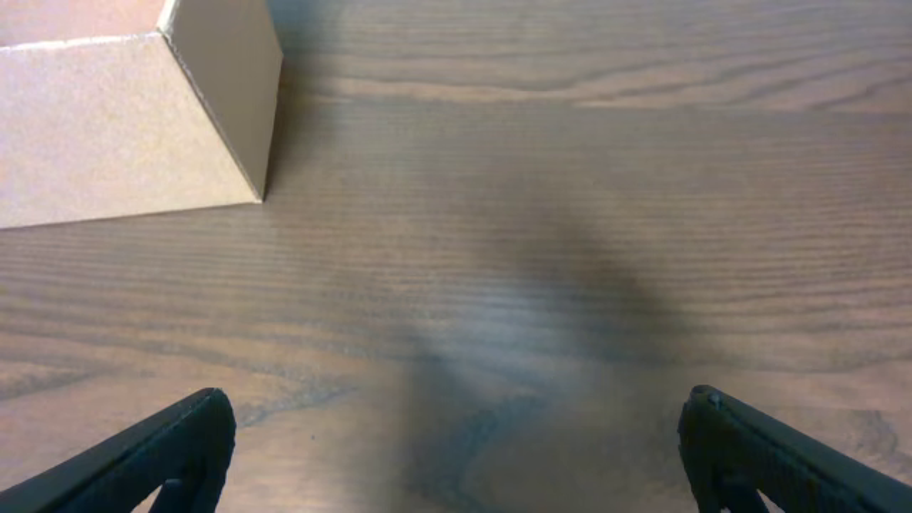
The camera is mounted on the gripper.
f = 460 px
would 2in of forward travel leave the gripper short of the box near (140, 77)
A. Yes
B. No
A.

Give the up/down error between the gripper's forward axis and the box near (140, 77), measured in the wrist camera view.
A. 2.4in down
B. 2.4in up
B.

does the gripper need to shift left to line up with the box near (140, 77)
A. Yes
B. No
A.

